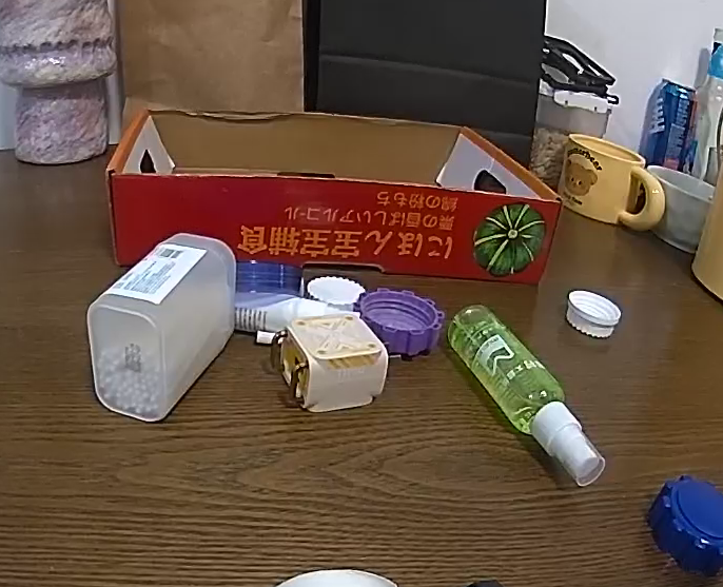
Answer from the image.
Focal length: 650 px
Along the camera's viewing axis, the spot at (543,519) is 10.8 inches out.
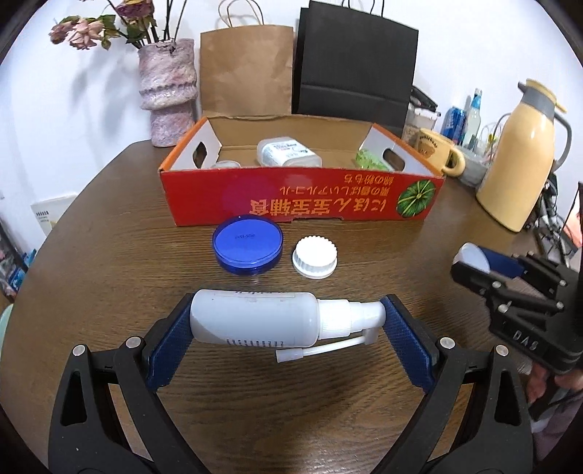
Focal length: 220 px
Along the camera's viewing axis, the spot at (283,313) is 3.7 inches out.
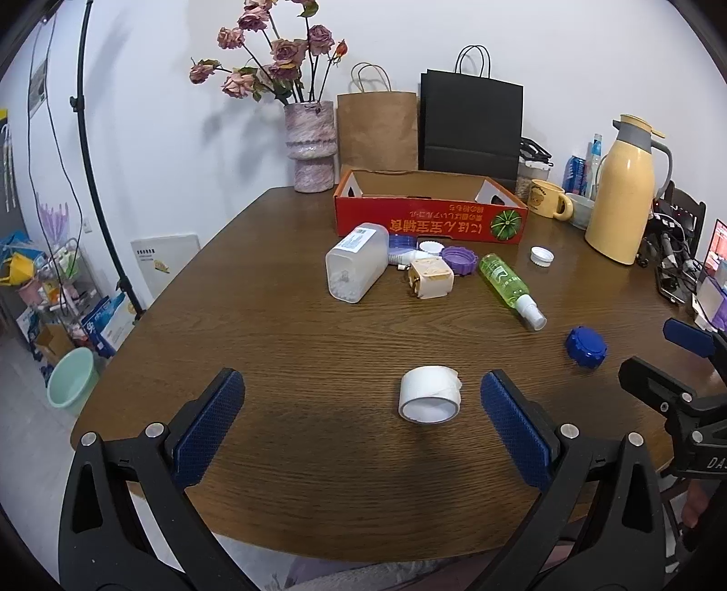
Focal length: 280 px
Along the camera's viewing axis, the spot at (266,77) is 20.3 inches out.
